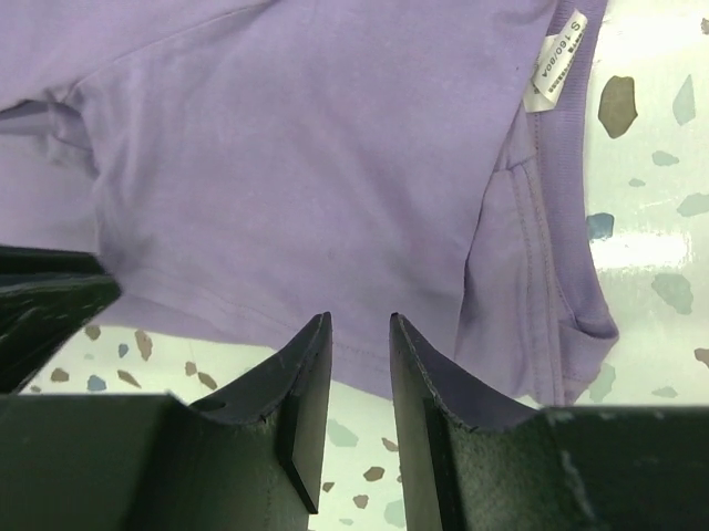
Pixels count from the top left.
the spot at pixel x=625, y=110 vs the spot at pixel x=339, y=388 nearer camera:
The spot at pixel x=625, y=110
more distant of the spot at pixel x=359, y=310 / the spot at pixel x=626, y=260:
The spot at pixel x=359, y=310
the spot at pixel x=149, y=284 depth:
9.6 in
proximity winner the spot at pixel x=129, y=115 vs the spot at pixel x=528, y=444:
The spot at pixel x=528, y=444
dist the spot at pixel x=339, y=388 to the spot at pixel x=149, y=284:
4.8 in
